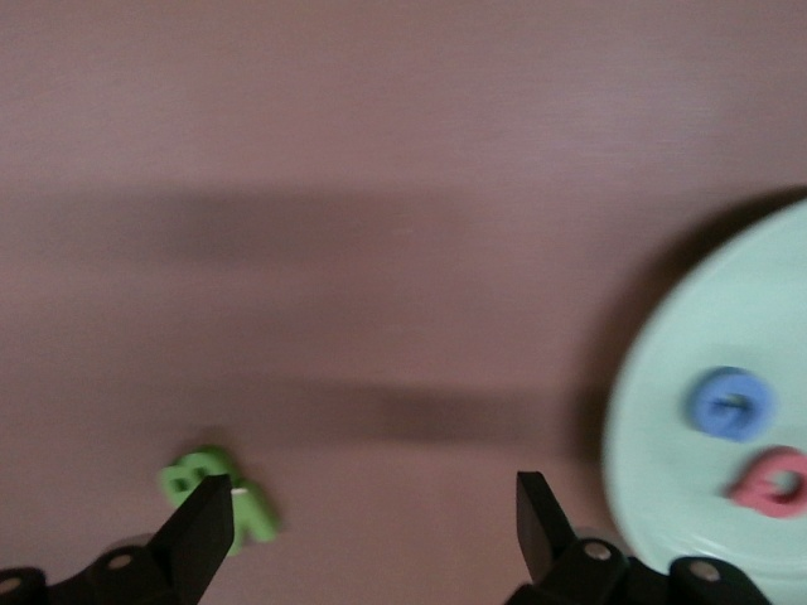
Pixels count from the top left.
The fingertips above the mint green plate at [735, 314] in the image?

No.

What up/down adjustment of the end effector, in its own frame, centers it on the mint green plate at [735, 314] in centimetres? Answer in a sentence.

In the end effector frame, the vertical misalignment between the approach axis and the mint green plate at [735, 314] is 5.1 centimetres up.

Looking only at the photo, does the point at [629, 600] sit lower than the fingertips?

Yes.

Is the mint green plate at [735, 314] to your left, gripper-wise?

no

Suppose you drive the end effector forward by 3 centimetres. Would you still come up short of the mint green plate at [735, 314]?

yes

